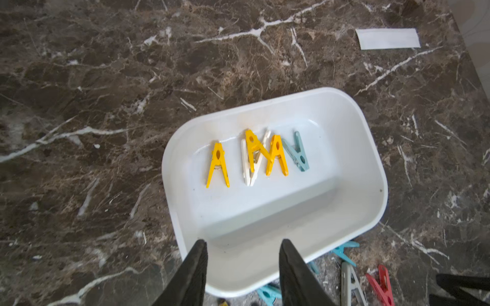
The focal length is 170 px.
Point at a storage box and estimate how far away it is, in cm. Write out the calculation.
Pixel: (371, 148)
Opposite edges: (171, 221), (379, 155)
Span in pixels = √((379 − 171)² + (221 − 155)²) = 218 px
Actual span ≈ 24.4 cm
Distance from the camera = focal length × actual span / span in pixels = 170 × 24.4 / 218 = 19.0 cm
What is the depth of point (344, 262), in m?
0.244
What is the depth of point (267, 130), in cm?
24.9
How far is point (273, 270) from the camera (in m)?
0.167
